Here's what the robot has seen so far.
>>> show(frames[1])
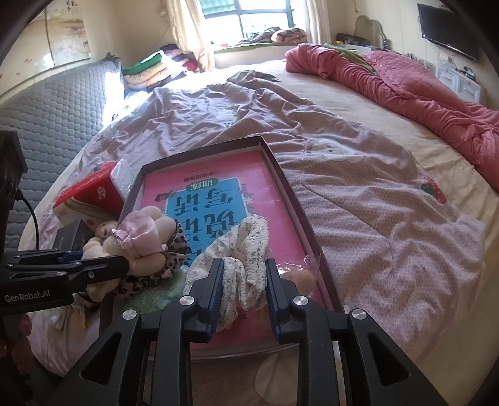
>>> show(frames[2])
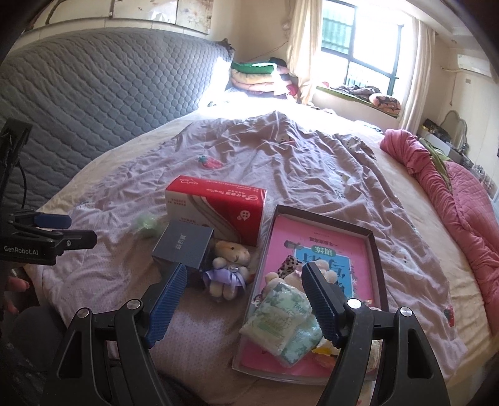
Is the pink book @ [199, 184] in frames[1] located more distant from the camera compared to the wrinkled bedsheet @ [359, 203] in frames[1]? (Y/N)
Y
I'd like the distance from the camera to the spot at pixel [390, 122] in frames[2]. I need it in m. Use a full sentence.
The spot at pixel [390, 122] in frames[2] is at a depth of 2.091 m.
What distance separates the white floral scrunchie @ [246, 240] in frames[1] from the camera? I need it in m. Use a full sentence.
The picture puts the white floral scrunchie @ [246, 240] in frames[1] at a depth of 0.135 m.
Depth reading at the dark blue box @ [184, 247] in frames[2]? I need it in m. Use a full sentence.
The camera sees the dark blue box @ [184, 247] in frames[2] at a depth of 0.259 m.
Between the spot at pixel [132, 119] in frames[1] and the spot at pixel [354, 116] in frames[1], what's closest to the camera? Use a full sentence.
Between the spot at pixel [132, 119] in frames[1] and the spot at pixel [354, 116] in frames[1], the one that comes first in depth is the spot at pixel [354, 116] in frames[1].
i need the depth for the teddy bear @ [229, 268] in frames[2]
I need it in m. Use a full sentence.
In camera coordinates, the teddy bear @ [229, 268] in frames[2] has a depth of 0.282 m.
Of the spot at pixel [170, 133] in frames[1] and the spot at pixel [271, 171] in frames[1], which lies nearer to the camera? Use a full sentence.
Weighing the spot at pixel [170, 133] in frames[1] against the spot at pixel [271, 171] in frames[1] for camera distance, the nearer is the spot at pixel [271, 171] in frames[1].
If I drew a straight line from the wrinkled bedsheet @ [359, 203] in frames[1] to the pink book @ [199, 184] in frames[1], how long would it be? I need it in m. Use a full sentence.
From the wrinkled bedsheet @ [359, 203] in frames[1] to the pink book @ [199, 184] in frames[1] it is 0.230 m.
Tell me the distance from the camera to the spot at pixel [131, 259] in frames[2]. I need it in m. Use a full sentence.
The distance between the camera and the spot at pixel [131, 259] in frames[2] comes out to 0.293 m.
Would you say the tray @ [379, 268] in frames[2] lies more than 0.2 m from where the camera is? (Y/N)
Y
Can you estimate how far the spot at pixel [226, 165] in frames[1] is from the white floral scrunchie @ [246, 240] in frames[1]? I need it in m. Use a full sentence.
The distance from the white floral scrunchie @ [246, 240] in frames[1] to the spot at pixel [226, 165] in frames[1] is 0.205 m.
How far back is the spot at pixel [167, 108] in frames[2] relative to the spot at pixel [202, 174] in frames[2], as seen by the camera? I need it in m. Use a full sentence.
The range offset of the spot at pixel [167, 108] in frames[2] beyond the spot at pixel [202, 174] in frames[2] is 0.341 m.
